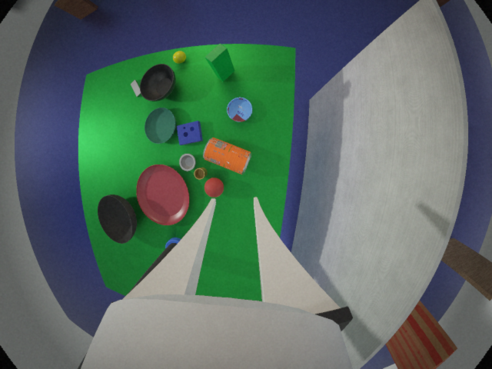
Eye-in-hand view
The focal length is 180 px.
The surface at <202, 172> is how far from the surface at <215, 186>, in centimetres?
7.7 centimeters
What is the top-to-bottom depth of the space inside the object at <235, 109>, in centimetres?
1.5 centimeters
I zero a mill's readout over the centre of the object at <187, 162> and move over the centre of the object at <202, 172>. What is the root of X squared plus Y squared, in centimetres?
5.4 centimeters
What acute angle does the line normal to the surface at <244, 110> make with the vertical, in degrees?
0°
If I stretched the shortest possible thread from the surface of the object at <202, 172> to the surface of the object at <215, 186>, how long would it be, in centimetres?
1.4 centimeters
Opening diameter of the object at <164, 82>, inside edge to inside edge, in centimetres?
12.0 centimeters
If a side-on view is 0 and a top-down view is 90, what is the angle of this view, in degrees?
78°
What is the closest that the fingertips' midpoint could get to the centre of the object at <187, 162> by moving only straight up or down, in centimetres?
19.5 centimeters
